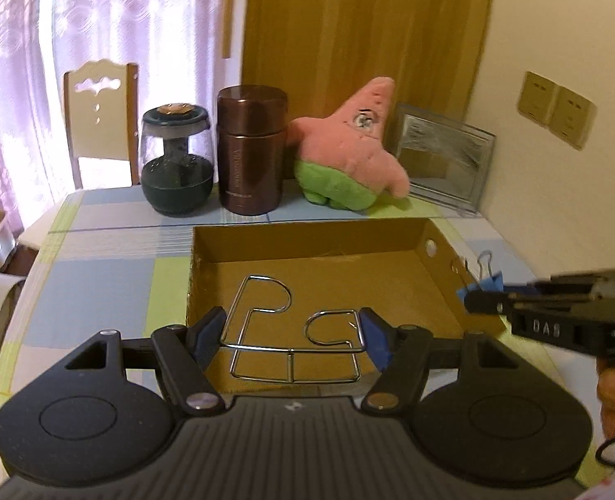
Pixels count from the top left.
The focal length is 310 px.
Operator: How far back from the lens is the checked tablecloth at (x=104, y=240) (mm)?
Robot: Depth: 394 millimetres.
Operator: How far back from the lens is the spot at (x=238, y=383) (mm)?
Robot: Depth: 282 millimetres.
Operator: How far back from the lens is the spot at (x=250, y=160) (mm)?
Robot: Depth: 440 millimetres.
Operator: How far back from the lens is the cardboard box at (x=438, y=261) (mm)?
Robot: Depth: 422 millimetres.
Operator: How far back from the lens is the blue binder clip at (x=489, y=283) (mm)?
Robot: Depth: 217 millimetres.
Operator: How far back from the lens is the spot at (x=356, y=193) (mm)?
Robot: Depth: 491 millimetres.
